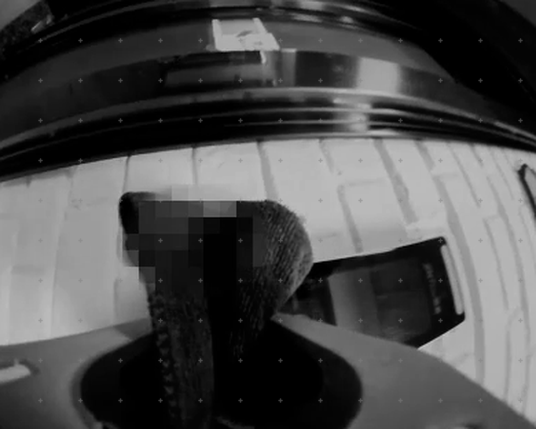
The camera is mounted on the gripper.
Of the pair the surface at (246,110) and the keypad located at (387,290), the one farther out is the surface at (246,110).
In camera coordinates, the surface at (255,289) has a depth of 2.9 in.
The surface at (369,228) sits 6.8 in from the camera.
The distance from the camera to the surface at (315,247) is 6.3 in.
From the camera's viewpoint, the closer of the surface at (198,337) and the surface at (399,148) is the surface at (198,337).
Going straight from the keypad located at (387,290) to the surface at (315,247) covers 2.3 in.
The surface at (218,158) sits 6.9 in from the camera.
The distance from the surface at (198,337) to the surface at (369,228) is 6.2 in.
